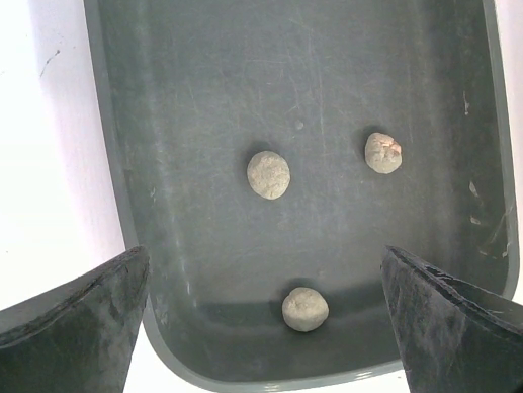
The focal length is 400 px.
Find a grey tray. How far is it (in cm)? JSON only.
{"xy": [297, 65], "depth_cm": 30.5}
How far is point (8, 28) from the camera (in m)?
0.289
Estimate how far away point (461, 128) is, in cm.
29.3
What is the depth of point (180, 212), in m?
0.303
